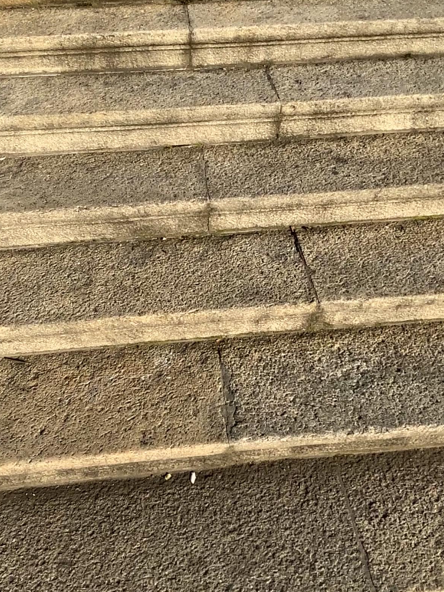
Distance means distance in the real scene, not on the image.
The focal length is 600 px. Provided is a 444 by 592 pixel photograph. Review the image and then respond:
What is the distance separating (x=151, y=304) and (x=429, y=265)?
760mm

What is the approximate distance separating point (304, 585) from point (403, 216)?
41.2 inches

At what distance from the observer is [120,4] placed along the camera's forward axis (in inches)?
85.2

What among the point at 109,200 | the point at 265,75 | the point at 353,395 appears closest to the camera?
the point at 353,395

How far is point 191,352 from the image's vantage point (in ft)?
5.20

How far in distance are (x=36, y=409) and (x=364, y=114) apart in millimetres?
1333

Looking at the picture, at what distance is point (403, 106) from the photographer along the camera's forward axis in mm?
1918

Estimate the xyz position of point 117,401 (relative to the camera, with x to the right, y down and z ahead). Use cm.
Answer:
(-25, 25, 146)

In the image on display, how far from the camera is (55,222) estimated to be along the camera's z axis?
65.4 inches

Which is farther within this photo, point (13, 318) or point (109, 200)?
point (109, 200)

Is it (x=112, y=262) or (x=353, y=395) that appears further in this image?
(x=112, y=262)

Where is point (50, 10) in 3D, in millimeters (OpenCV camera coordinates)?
(-605, -1004, 2085)

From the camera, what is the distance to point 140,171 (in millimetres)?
1777

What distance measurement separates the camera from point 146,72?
6.57ft

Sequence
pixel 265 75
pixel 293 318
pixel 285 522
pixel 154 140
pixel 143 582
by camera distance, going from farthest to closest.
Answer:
pixel 265 75 → pixel 154 140 → pixel 293 318 → pixel 285 522 → pixel 143 582

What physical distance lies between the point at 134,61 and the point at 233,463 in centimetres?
134

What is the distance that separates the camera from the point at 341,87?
1891 mm

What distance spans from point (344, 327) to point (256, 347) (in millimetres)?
243

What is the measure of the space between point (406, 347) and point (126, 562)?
2.83ft

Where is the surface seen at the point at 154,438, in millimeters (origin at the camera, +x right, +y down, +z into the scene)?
(-154, 325, 1383)

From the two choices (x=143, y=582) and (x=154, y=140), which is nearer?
(x=143, y=582)

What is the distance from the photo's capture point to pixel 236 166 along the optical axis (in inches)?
70.6

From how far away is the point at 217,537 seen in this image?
4.35 ft
